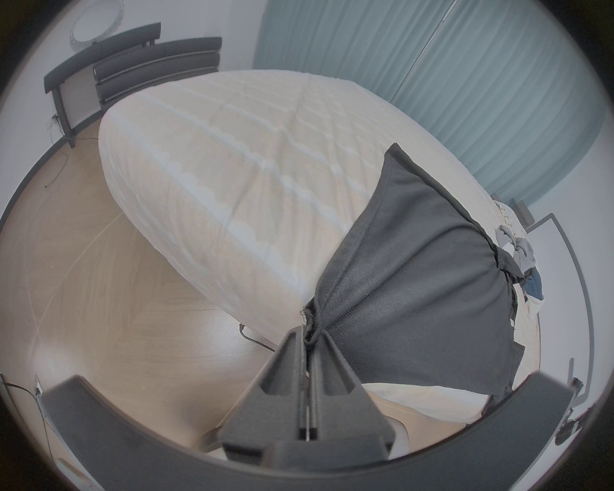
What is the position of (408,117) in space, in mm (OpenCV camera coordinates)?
(649, -820, 787)

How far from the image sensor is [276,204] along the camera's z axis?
0.498 feet

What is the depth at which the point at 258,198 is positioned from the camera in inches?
5.87

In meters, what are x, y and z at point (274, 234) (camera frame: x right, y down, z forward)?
(-0.027, -0.009, 0.139)

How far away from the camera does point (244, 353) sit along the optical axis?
0.416 meters

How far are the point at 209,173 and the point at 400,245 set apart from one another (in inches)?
8.35

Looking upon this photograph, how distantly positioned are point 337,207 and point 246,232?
0.320ft

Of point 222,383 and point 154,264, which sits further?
point 154,264

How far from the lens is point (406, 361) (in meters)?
0.121

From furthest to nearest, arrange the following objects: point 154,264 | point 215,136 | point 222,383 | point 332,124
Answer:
1. point 154,264
2. point 222,383
3. point 332,124
4. point 215,136

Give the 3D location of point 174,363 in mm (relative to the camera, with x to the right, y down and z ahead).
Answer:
(-375, 335, 329)

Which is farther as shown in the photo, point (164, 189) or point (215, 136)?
point (215, 136)

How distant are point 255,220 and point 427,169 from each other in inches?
18.02

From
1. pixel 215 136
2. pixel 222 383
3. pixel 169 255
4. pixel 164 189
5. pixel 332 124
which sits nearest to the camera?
pixel 164 189

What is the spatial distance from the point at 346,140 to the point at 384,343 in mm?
305

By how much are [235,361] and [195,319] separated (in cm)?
17.0

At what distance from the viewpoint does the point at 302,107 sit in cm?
28.5

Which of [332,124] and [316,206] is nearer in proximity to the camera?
[316,206]

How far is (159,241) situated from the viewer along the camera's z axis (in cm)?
19.3

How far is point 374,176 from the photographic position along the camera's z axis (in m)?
0.231

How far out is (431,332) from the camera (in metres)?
0.137

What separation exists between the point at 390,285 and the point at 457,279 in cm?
12.6

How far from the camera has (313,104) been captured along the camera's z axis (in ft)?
1.034
